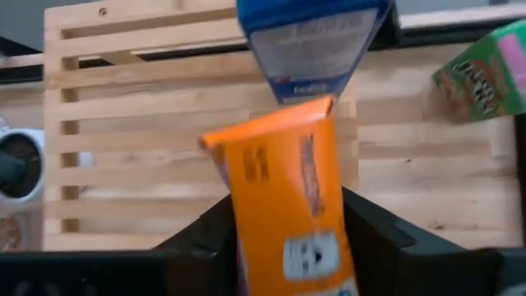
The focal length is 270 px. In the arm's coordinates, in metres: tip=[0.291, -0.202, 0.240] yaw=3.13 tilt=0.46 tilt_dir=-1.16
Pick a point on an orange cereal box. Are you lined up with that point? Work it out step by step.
Orange cereal box: at (289, 206)
Spot straight below the gripper: (293, 193)
Error right in the image ≈ 0.003 m
Error up in the image ≈ 0.002 m
Image right, in the arm's axes = (cos(yaw), sin(yaw)) = (cos(3.13), sin(3.13)) = (-1.000, 0.012)
Image up, in the arm's axes = (-sin(yaw), cos(yaw)) = (-0.012, -1.000)
Move = error right * image right + error up * image up = 0.003 * (-1.000, 0.012) + 0.002 * (-0.012, -1.000) = (-0.003, -0.002) m
Target = tip + move = (0.291, -0.202) + (-0.003, -0.002) = (0.288, -0.204) m
Length of the move = sqrt((-0.003)^2 + (-0.002)^2) = 0.004 m
Lined up (within 0.02 m)? 0.004 < 0.02, so yes
